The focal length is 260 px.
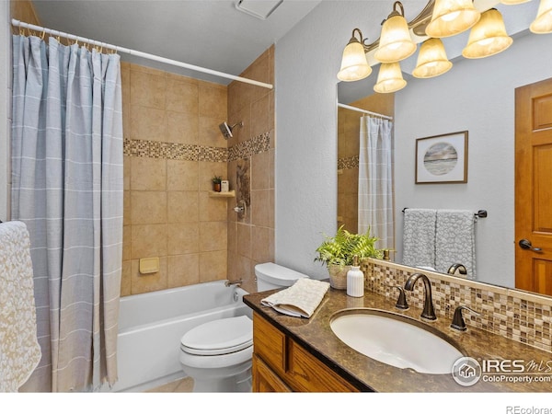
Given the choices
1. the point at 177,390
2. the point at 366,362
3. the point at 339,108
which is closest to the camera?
the point at 366,362

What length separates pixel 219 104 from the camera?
2.61 m

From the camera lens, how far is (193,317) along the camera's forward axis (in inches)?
73.9

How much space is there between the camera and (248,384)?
1731mm

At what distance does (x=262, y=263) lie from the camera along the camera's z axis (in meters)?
2.05

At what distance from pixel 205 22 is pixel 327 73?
89 centimetres

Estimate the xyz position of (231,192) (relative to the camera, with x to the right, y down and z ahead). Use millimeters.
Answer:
(-426, -136, 2454)

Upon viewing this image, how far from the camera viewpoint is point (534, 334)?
0.75 metres

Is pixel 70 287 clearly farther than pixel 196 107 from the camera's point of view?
No

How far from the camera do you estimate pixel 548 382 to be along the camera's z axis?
0.61 m

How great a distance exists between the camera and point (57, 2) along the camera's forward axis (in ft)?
4.86

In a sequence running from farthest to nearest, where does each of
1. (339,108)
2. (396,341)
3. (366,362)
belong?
(339,108) → (396,341) → (366,362)

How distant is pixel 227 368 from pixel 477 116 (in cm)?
163

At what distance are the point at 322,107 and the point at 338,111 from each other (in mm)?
131

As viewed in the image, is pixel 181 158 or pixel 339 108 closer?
pixel 339 108

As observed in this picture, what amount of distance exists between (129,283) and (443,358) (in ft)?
7.46

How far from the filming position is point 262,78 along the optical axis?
2.09m

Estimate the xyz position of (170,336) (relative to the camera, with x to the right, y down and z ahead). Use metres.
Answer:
(-0.73, 0.89, 1.76)

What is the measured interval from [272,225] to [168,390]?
51.7 inches

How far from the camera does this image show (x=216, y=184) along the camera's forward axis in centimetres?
251

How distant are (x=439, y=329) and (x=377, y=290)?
34cm

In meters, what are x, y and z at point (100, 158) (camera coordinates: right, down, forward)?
(-1.06, -0.29, 1.54)

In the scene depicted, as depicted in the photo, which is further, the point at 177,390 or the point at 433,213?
the point at 177,390
